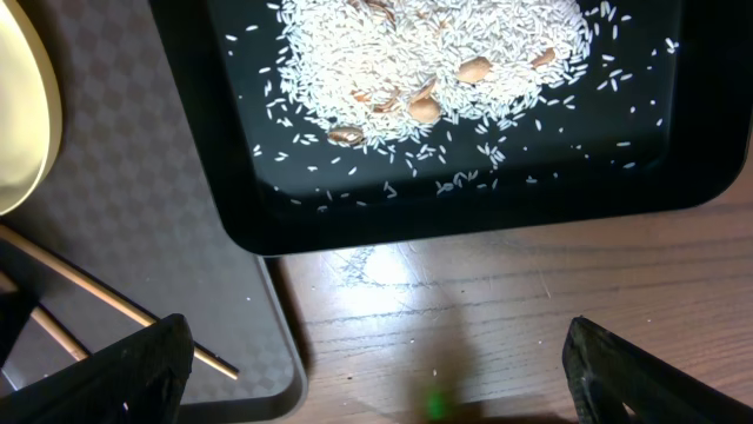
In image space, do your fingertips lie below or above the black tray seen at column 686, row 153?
below
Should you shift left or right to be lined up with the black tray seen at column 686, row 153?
right
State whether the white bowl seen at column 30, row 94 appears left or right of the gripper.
left
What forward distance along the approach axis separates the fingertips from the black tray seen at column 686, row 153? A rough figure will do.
5in
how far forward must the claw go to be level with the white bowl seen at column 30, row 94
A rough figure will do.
7in
